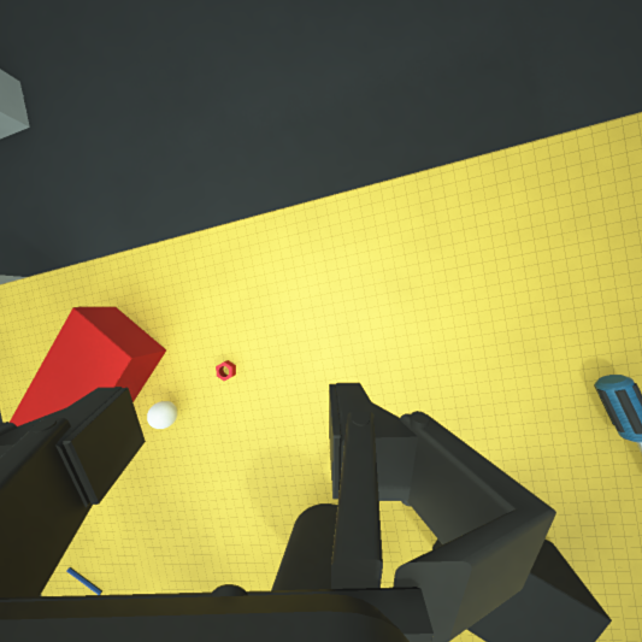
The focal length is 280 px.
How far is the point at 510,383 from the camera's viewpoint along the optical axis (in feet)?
0.858

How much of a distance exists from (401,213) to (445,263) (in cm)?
6.4

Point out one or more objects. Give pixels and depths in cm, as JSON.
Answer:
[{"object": "screwdriver", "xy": [629, 414], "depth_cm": 22.5}, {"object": "nut", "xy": [223, 373], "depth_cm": 31.1}, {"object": "box", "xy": [545, 613], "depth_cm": 20.5}, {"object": "ball", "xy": [162, 414], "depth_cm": 30.2}]

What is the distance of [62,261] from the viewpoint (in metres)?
1.272

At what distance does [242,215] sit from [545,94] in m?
1.102

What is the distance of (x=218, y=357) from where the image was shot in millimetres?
315

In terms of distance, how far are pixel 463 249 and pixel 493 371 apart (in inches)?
4.71

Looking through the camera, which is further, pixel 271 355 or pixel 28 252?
pixel 28 252

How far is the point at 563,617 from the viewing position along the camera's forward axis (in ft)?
0.666

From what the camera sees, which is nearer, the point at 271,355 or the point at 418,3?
the point at 271,355

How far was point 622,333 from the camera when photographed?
243mm

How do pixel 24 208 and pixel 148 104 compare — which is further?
pixel 24 208

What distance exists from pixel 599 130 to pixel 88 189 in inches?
65.47

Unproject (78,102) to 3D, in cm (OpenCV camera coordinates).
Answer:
(-105.8, -95.4, 120.5)

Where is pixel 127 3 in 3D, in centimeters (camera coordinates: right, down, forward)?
(-79.8, -131.0, 113.5)

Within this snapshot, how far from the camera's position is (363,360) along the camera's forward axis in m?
0.285

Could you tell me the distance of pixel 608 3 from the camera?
2.781 ft

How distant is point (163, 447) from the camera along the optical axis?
0.335m
